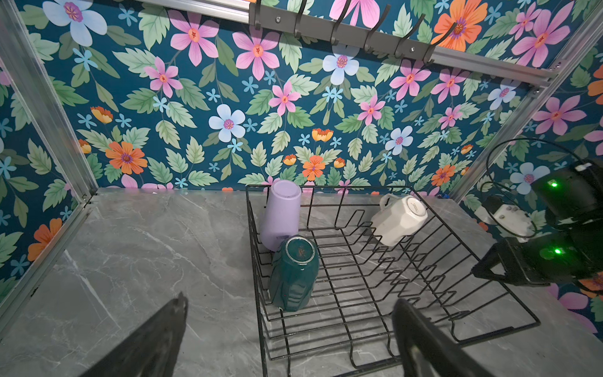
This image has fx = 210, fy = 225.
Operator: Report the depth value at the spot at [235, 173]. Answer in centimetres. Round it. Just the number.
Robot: 61
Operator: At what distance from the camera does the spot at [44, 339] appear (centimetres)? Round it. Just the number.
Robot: 31
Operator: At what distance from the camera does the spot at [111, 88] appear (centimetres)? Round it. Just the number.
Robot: 44
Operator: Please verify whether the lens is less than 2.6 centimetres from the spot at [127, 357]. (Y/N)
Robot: N.
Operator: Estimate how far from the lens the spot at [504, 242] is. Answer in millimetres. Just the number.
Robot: 345
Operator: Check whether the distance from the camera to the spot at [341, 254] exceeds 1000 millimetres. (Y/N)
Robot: N.
